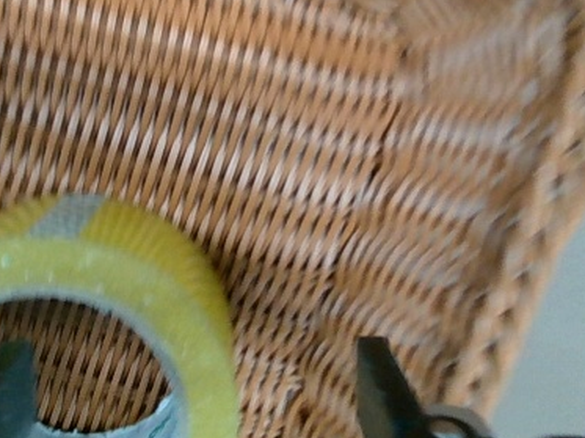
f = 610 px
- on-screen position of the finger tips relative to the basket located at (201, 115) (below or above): below
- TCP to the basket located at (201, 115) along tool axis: 57 mm
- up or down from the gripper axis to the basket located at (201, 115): up
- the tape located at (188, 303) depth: 167 mm
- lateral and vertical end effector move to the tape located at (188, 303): left: 2 mm, up: 13 mm
